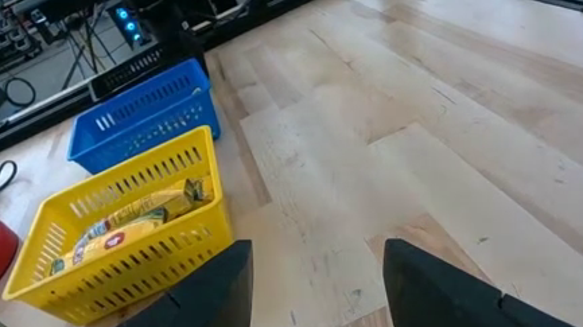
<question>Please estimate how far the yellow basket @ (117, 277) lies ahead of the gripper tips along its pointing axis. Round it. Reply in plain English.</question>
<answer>Roughly 15 centimeters ahead of the tips.</answer>
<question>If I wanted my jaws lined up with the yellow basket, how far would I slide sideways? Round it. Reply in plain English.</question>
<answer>For the yellow basket: 12 centimeters left.</answer>
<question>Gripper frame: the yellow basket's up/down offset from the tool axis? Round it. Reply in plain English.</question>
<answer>I'd say 10 centimeters down.</answer>
